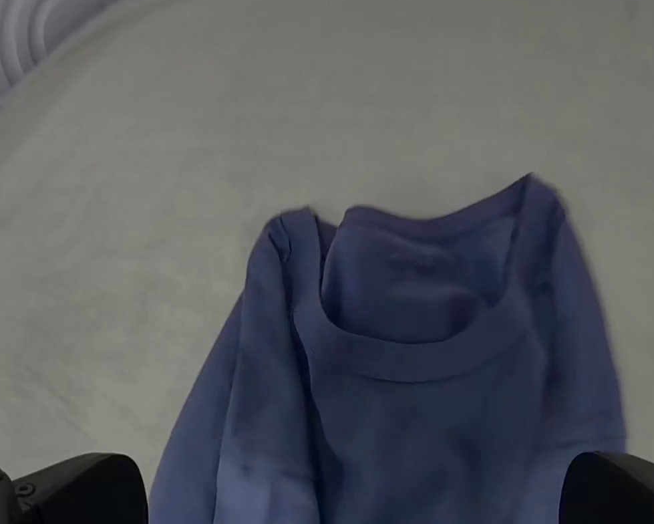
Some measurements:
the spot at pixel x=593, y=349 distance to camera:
155 millimeters.
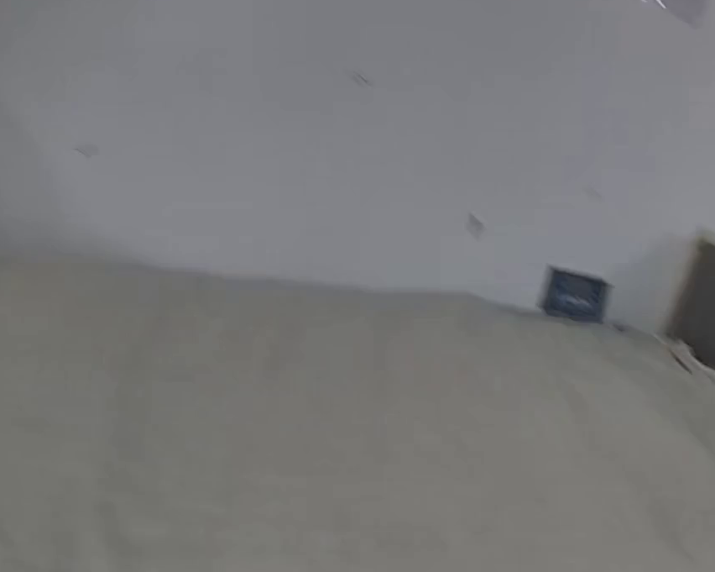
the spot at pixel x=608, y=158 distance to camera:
1085 millimeters.
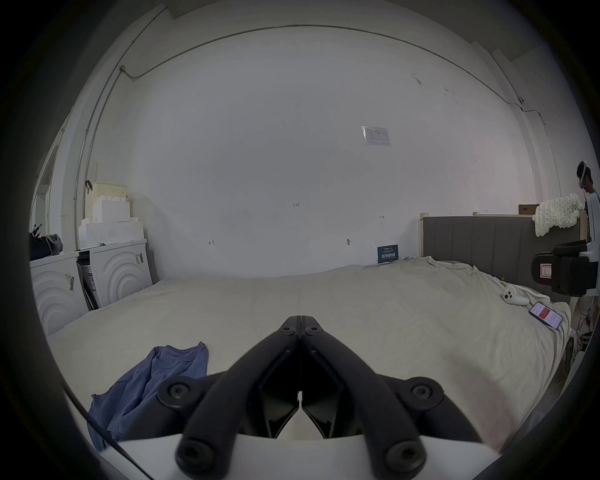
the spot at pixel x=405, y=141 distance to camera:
1139 millimeters.
